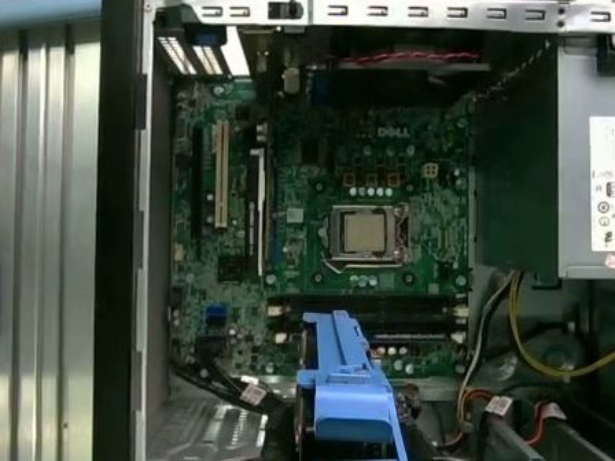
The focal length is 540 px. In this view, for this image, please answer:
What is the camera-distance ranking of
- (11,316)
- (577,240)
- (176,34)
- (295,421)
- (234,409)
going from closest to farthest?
(295,421) → (577,240) → (176,34) → (234,409) → (11,316)

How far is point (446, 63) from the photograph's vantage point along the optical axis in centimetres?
30.6

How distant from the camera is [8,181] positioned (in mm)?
459

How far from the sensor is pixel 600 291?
0.446m

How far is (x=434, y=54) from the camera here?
0.997 feet

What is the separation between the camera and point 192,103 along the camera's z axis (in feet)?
1.455

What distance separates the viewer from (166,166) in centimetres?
42.6

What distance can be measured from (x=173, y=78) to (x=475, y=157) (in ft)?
0.851

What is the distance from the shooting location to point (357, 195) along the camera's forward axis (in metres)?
0.446

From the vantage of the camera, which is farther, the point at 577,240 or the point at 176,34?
the point at 176,34

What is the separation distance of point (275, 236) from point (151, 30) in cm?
19.6

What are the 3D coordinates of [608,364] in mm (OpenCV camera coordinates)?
(237, 105, 425)

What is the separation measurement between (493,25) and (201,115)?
0.796 ft

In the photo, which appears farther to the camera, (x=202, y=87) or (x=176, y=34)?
(x=202, y=87)

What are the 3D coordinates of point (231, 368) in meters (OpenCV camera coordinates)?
(-0.062, 0.112, 0.443)

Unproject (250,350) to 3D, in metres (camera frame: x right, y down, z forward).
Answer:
(-0.046, 0.097, 0.443)

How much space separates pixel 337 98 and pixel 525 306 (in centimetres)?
24.0

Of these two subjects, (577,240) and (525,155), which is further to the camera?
(525,155)

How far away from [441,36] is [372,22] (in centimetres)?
4.0

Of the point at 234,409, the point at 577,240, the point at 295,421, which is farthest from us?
the point at 234,409

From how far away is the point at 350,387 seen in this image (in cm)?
13.5

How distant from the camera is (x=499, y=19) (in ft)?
0.968

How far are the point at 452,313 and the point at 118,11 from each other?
321mm
